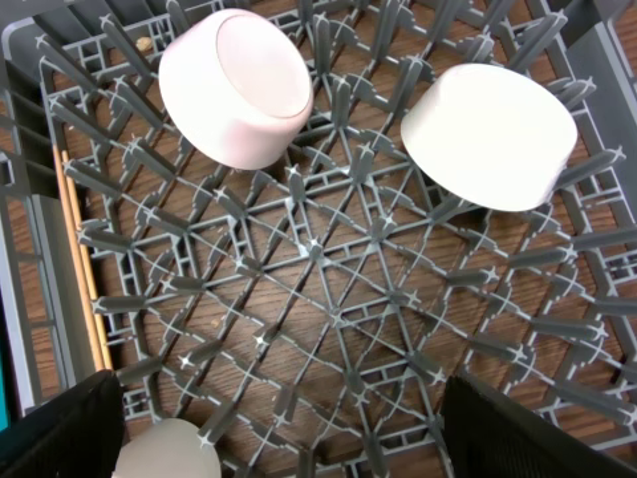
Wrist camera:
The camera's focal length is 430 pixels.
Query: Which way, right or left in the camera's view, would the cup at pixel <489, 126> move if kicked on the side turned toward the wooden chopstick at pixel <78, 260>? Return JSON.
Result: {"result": "right"}
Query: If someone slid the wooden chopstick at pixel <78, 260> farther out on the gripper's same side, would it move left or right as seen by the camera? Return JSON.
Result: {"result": "left"}
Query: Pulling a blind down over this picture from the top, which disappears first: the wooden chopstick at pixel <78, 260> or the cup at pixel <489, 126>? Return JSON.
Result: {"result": "the cup"}
